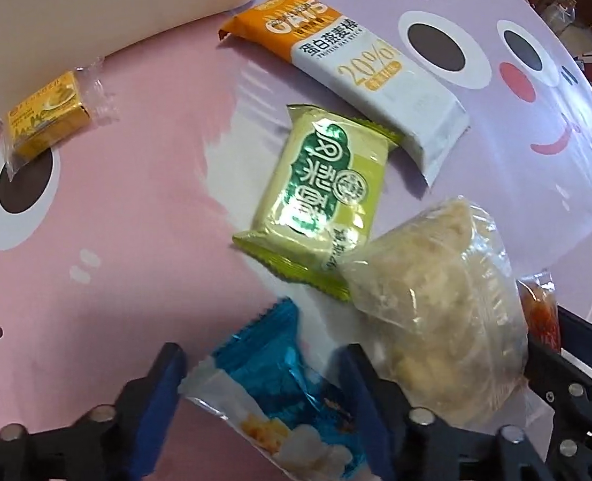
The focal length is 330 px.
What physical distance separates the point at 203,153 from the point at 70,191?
66mm

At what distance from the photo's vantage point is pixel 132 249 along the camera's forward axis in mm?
123

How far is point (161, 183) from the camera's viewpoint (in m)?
0.129

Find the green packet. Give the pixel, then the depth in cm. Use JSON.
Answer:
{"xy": [324, 189], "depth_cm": 11.7}

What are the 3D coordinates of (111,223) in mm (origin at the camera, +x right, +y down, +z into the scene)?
(-78, -8, 124)

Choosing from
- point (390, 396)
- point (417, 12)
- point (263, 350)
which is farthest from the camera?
point (417, 12)

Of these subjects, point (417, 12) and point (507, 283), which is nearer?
point (507, 283)

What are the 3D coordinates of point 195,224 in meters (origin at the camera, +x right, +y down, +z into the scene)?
(-0.040, -0.007, 0.127)

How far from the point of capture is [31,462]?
44 millimetres

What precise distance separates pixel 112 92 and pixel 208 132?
0.061m

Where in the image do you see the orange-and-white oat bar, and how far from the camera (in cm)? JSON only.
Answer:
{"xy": [361, 71], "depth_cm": 12.9}

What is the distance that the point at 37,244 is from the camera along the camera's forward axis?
0.387ft

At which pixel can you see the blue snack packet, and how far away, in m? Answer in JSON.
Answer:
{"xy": [281, 403], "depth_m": 0.101}

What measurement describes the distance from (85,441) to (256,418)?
58 mm

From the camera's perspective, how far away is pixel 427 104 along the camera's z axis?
0.131 metres

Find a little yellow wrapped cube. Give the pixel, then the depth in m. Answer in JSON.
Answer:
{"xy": [48, 117], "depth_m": 0.113}

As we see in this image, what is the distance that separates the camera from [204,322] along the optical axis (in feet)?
0.394

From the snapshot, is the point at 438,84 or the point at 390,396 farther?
the point at 438,84

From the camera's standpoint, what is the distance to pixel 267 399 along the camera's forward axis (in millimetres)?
100

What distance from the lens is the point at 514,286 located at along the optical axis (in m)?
0.104

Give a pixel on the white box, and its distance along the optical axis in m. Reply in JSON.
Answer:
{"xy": [56, 66], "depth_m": 0.120}

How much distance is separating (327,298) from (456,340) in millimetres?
53
